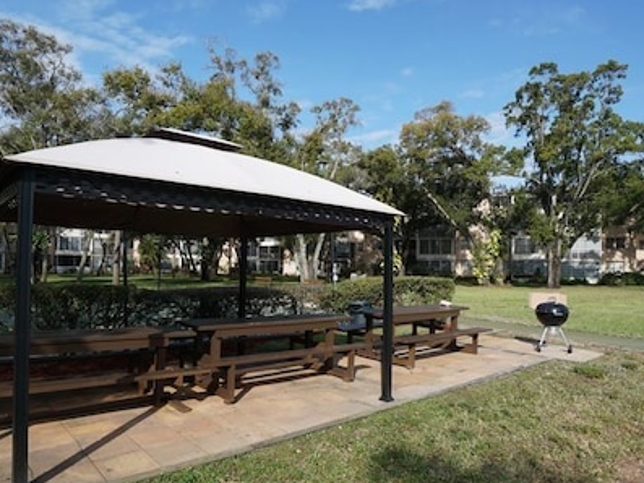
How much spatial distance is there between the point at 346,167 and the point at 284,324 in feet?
82.6

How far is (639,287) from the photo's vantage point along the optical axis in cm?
3463

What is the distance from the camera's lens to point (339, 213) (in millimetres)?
5321

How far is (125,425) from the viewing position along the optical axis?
4404mm

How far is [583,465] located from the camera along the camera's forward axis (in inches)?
161

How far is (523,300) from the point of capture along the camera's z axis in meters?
21.8

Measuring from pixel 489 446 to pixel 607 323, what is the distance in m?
11.3

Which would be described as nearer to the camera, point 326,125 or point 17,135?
point 17,135

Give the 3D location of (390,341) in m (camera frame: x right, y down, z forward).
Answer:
(0.73, 1.09, 5.46)

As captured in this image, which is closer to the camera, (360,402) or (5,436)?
(5,436)

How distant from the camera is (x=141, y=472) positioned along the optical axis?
345 cm

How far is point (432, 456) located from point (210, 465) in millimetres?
1766

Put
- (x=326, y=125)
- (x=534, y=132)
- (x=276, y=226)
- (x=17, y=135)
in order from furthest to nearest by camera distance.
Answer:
(x=534, y=132)
(x=326, y=125)
(x=17, y=135)
(x=276, y=226)

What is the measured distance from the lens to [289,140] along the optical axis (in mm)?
26167

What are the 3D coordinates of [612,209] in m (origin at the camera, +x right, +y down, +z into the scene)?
(19.06, -2.07, 33.85)

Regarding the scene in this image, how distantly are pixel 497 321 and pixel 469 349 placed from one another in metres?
5.91

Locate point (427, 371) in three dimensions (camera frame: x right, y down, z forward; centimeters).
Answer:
(147, 183, 704)

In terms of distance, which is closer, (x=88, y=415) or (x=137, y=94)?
(x=88, y=415)

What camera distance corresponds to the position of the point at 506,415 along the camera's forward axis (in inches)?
205

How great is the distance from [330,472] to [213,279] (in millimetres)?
34127

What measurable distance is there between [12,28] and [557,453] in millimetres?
25669

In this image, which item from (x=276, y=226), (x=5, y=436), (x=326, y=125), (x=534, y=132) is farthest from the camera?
(x=534, y=132)

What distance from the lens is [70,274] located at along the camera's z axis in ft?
155
